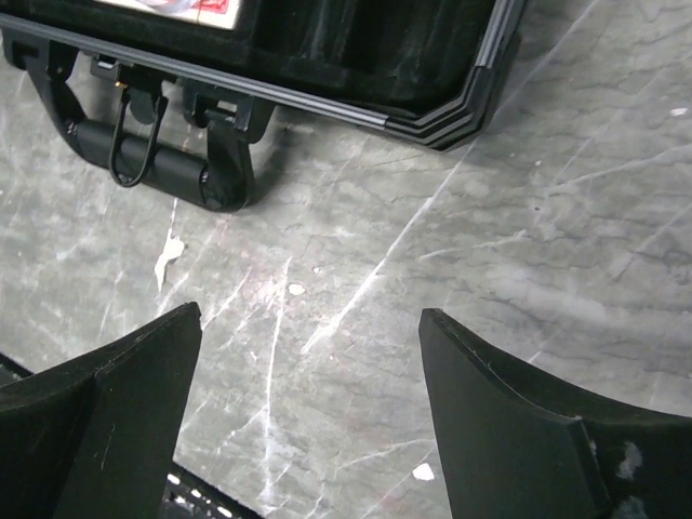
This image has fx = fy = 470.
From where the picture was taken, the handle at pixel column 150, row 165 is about 232 millimeters away.
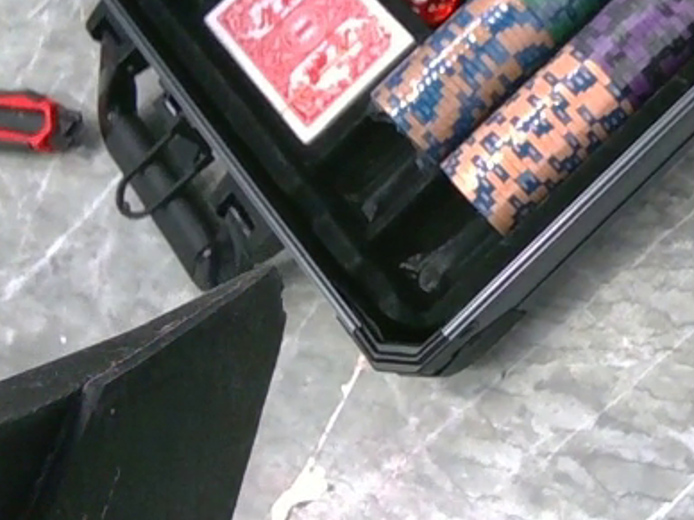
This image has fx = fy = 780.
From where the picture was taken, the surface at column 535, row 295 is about 299 millimeters away.
